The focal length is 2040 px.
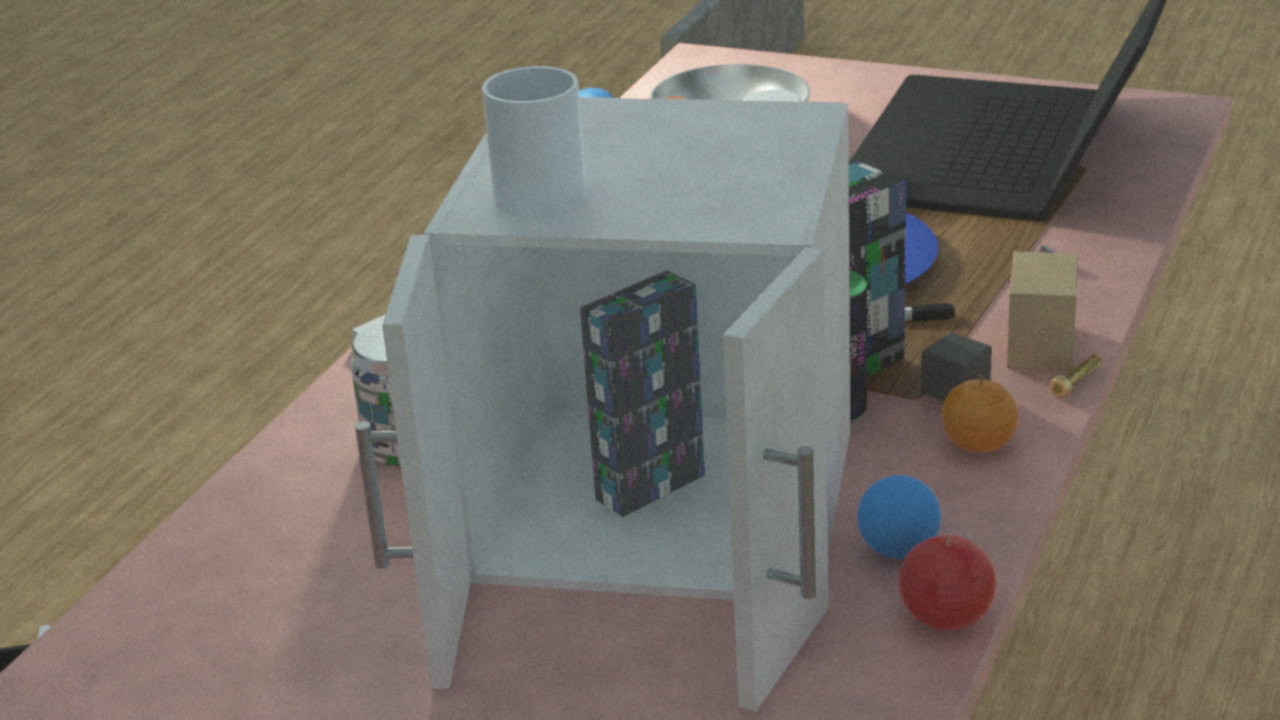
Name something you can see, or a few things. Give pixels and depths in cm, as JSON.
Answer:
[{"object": "bolt", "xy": [1073, 376], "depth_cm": 184.1}, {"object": "laptop", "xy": [995, 136], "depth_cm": 230.8}]

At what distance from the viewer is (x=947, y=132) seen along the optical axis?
232.7cm

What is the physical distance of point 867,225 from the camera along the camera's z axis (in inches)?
71.09

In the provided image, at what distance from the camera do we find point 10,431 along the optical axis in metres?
3.50

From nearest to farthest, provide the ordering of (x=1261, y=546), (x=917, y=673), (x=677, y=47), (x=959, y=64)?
(x=917, y=673) → (x=677, y=47) → (x=1261, y=546) → (x=959, y=64)

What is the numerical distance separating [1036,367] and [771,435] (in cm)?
55.4

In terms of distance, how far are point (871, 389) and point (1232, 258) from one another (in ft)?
7.02

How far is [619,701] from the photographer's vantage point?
149.9 cm

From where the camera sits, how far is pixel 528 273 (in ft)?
5.78

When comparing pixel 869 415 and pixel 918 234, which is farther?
pixel 918 234

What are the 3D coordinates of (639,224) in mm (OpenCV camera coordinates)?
(0, -98, 1478)

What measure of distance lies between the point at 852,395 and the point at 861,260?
122 mm

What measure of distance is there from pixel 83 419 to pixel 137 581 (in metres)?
1.93

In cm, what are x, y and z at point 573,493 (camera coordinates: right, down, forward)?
(-5.6, 11.3, 172.9)

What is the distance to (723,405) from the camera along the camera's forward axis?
181.5cm

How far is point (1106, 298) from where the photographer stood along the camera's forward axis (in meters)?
1.99

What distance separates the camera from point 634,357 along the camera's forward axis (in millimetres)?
1634

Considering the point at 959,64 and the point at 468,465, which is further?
the point at 959,64
